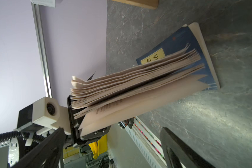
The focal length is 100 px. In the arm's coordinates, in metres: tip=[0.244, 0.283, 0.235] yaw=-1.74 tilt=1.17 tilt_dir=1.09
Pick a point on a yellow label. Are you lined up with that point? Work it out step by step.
Yellow label: at (152, 57)
Going straight down, the gripper lands at: (220, 95)
Gap right in the image ≈ -0.153 m
Gap up in the image ≈ 0.065 m
Image right, in the arm's axes = (cos(yaw), sin(yaw)) = (cos(-1.74), sin(-1.74)) = (-0.168, -0.986)
Image up, in the arm's axes = (-sin(yaw), cos(yaw)) = (0.986, -0.168)
Move = gap right * image right + gap up * image up = -0.153 * (-0.168, -0.986) + 0.065 * (0.986, -0.168) = (0.090, 0.140) m
Target = tip + move = (0.244, 0.283) + (0.090, 0.140) = (0.334, 0.423) m
Distance to move = sqrt(0.090^2 + 0.140^2) = 0.166 m
Lined up (within 0.02 m)? 0.166 >= 0.02, so no
